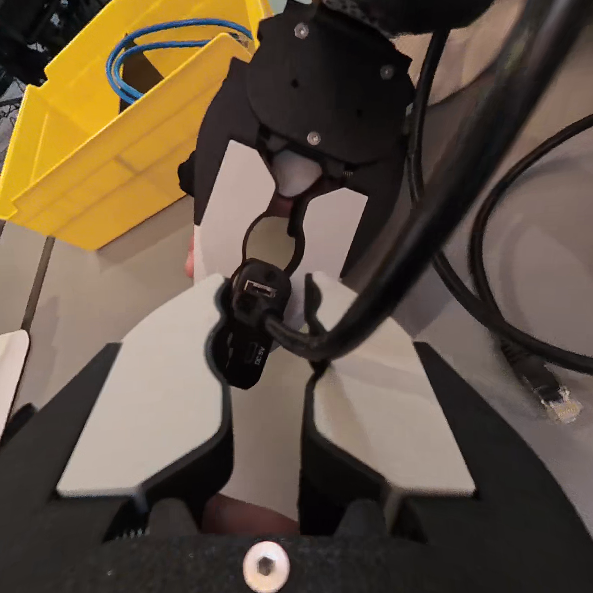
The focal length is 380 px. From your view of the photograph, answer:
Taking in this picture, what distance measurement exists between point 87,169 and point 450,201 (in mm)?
349

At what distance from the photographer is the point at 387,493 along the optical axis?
0.062m

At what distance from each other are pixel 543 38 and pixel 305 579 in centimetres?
6.7

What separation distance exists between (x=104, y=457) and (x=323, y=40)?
0.174 meters

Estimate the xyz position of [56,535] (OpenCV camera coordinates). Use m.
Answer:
(-0.036, 0.036, 0.053)

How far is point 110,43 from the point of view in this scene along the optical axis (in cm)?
41.6

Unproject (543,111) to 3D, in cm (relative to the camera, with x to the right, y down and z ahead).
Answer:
(14.4, -10.8, 23.6)

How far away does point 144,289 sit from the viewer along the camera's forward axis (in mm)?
356

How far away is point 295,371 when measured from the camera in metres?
0.247

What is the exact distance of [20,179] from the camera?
1.249 ft

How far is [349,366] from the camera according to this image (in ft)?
0.286

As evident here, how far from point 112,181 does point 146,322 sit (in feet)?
0.957

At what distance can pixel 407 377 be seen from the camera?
0.085 meters

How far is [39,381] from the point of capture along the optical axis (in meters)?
0.386

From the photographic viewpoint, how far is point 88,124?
0.482 m

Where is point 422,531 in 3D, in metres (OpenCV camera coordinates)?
(0.019, 0.036, 0.057)
